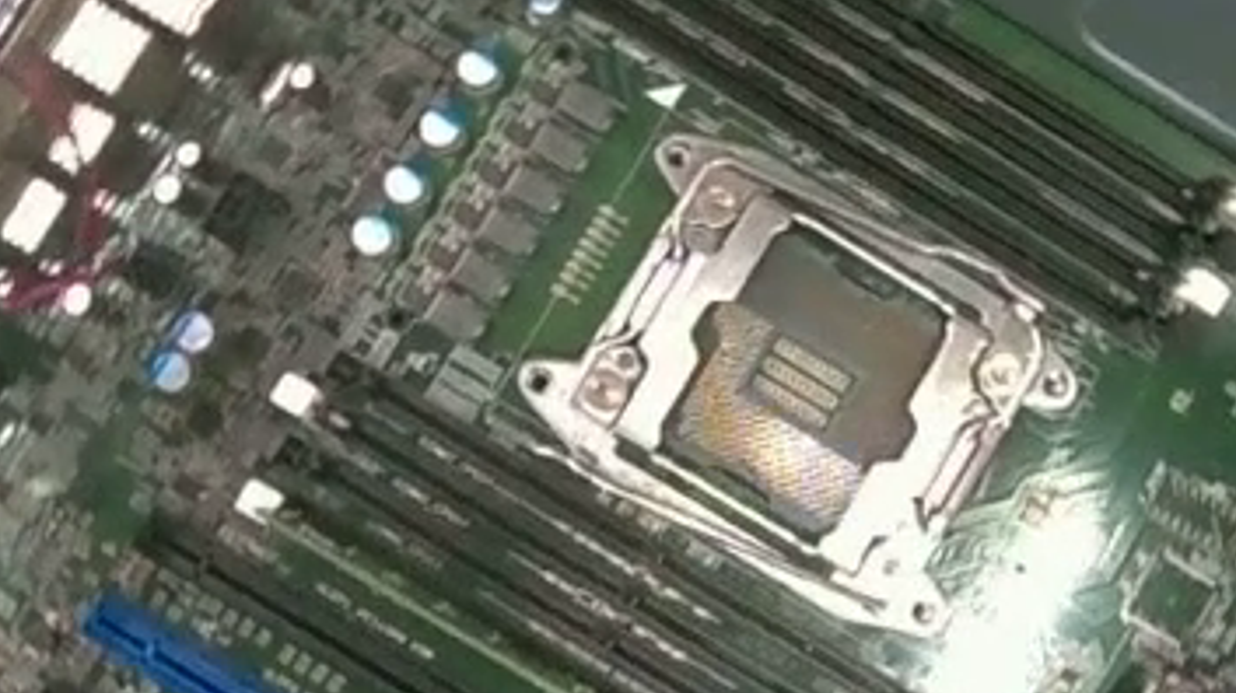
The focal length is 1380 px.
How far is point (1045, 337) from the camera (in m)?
0.295
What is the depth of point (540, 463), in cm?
29.0
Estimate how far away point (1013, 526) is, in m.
0.295
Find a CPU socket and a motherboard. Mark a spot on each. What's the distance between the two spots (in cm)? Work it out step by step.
CPU socket: pixel (800, 383), depth ≈ 29.4 cm
Motherboard: pixel (646, 376), depth ≈ 28.8 cm
Gap in the image plane ≈ 3.3 cm
Depth gap = 29.4 - 28.8 = 0.6 cm
Distance = sqrt(gap in the image plane^2 + depth gap^2) = sqrt(3.3^2 + 0.6^2) = 3.4 cm
